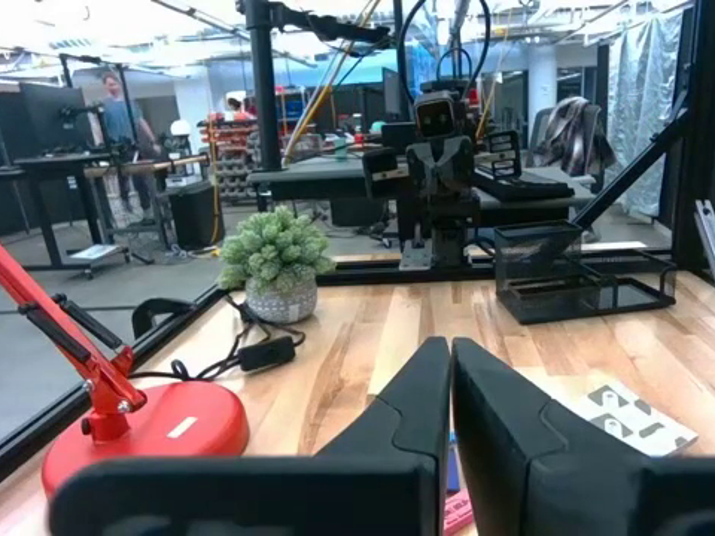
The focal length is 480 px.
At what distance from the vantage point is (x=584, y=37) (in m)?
3.785

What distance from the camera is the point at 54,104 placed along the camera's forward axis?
3.787m

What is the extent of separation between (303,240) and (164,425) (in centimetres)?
28.4

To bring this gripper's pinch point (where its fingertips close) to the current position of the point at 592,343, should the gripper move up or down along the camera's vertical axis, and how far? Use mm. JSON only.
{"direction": "down", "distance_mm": 53}

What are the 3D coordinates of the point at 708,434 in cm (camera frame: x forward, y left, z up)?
(31.7, -25.0, -11.9)

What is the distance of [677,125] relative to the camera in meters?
0.628

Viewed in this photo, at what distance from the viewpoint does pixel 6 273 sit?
37.5 cm

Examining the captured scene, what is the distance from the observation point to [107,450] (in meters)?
0.355

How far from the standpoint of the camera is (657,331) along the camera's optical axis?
1.490 ft

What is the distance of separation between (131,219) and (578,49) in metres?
3.939

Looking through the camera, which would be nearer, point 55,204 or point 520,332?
point 520,332

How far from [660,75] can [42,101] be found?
15.022ft

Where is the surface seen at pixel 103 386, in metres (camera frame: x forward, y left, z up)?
(0.365, 0.182, -0.086)

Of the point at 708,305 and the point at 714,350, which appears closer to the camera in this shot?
the point at 714,350

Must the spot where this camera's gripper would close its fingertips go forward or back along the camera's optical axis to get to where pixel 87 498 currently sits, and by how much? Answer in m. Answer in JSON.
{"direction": "back", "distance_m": 0.070}

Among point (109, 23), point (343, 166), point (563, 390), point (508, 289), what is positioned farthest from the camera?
point (109, 23)

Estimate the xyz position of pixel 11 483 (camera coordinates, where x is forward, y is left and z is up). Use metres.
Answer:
(0.372, 0.250, -0.156)

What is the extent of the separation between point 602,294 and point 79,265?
387.7cm

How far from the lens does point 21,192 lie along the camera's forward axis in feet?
12.997

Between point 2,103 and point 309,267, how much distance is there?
424.7 cm

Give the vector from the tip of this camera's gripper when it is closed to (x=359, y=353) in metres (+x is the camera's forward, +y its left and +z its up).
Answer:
(0.371, 0.018, -0.065)

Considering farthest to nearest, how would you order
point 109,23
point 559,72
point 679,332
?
point 109,23 > point 559,72 > point 679,332

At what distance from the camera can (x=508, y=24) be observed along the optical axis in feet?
12.243

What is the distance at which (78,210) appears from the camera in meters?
4.076

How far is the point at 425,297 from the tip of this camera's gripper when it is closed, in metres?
0.488

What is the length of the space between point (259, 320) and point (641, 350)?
405 millimetres

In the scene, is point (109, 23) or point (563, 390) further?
point (109, 23)
